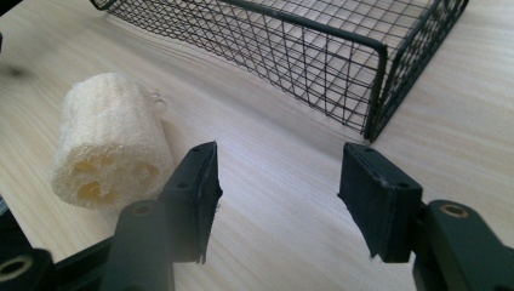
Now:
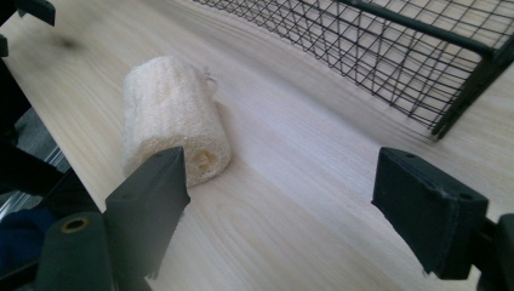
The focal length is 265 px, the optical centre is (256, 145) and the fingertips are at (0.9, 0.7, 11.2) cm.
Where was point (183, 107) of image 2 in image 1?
[122, 118]
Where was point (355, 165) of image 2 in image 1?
[298, 172]
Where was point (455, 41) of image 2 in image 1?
[354, 40]
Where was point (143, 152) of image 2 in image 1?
[73, 161]
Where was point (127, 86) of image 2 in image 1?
[66, 101]
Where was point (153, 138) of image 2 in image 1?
[84, 146]
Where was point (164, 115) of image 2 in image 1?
[99, 124]
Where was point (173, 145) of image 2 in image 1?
[107, 153]
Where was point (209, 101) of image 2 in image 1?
[152, 115]
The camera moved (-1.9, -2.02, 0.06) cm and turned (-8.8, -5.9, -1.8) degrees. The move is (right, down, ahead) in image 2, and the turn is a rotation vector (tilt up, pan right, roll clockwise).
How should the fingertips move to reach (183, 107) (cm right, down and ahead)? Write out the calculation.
In image 1: (122, 118)
Lens distortion: small
Without the rotation = (122, 118) rotated by (8.8, 5.9, 1.8) degrees = (153, 74)
Parallax in y = 74 - 107 = -33 px
Pixels from centre = 74 - 145 = -71 px
Depth = (focal length * move down - pixels from centre * move ahead) / parallax = (265 * (-2.02) - (-71) * 0.06) / (-33) = (-535.3 - (-4.26)) / (-33) = -531.04 / (-33) = 16.1 cm
Right of the camera = (x - centre x) * depth / focal length = (183 - 256) * 16.1 / 265 = -4.4 cm
Down from the camera = (y - centre y) * depth / focal length = (107 - 145) * 16.1 / 265 = -2.3 cm
From the fingertips = (right, down, depth) - fingertips = (-4.4, -2.3, 16.1) - (0.9, 0.7, 11.2) = (-5.3, -3.0, 4.9) cm
Between the fingers? no
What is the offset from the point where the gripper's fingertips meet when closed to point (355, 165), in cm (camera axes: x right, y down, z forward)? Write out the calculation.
In image 1: (298, 172)
Lens distortion: small
Without the rotation = (298, 172) rotated by (8.8, 5.9, 1.8) degrees = (326, 133)
Parallax in y = 133 - 165 = -32 px
Pixels from centre = 133 - 145 = -12 px
Depth = (focal length * move down - pixels from centre * move ahead) / parallax = (265 * (-2.02) - (-12) * 0.06) / (-32) = (-535.3 - (-0.72)) / (-32) = -534.58 / (-32) = 16.7 cm
Right of the camera = (x - centre x) * depth / focal length = (355 - 256) * 16.7 / 265 = 6.2 cm
Down from the camera = (y - centre y) * depth / focal length = (165 - 145) * 16.7 / 265 = 1.3 cm
From the fingertips = (right, down, depth) - fingertips = (6.2, 1.3, 16.7) - (0.9, 0.7, 11.2) = (5.3, 0.6, 5.5) cm
Between the fingers? no
